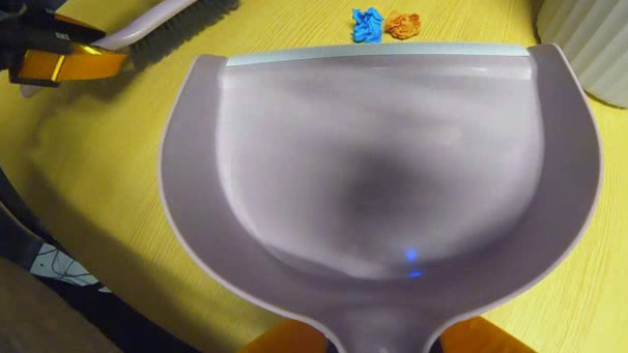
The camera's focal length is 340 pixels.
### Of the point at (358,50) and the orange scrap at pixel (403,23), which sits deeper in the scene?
The orange scrap at pixel (403,23).

